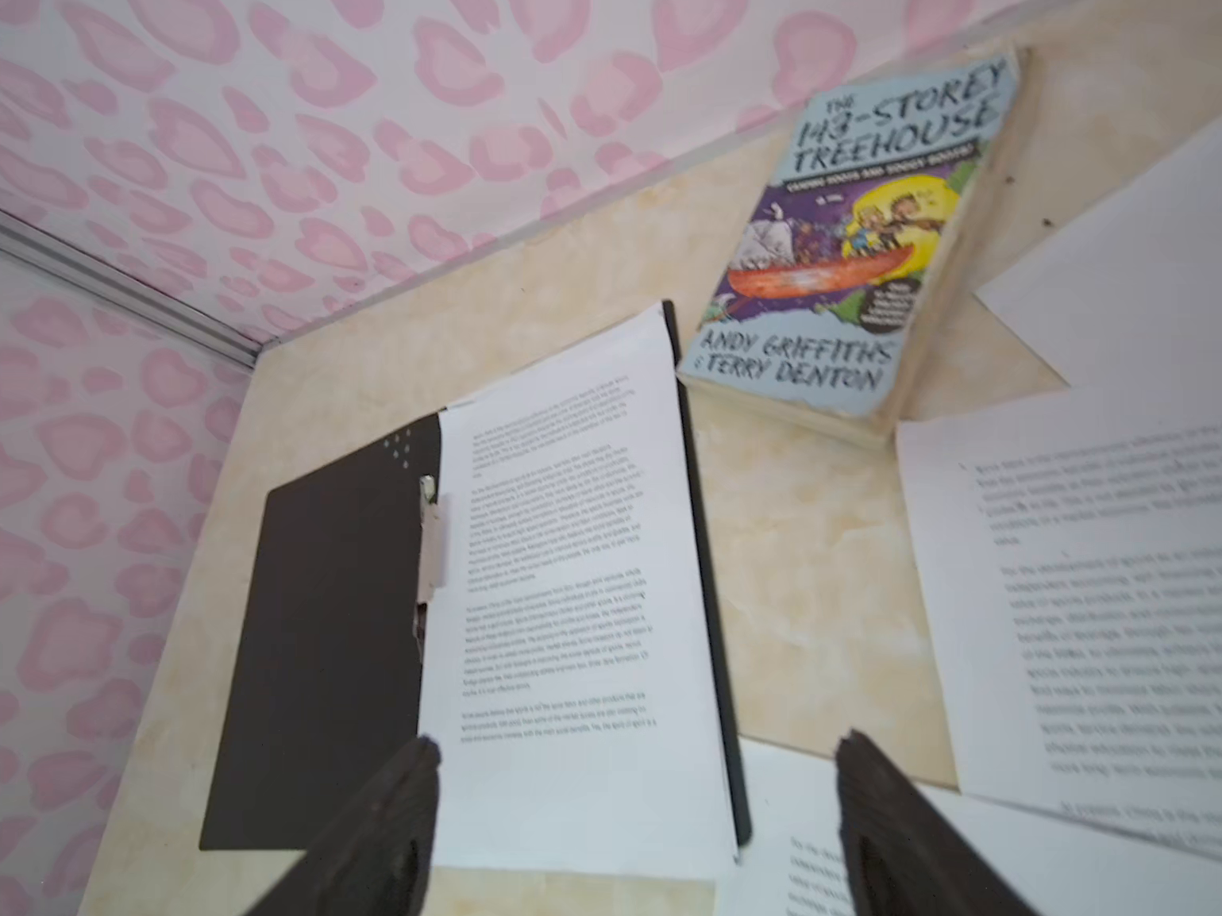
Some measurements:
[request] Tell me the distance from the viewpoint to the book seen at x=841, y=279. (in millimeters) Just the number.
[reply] 286
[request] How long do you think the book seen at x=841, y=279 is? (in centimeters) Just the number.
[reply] 19.9
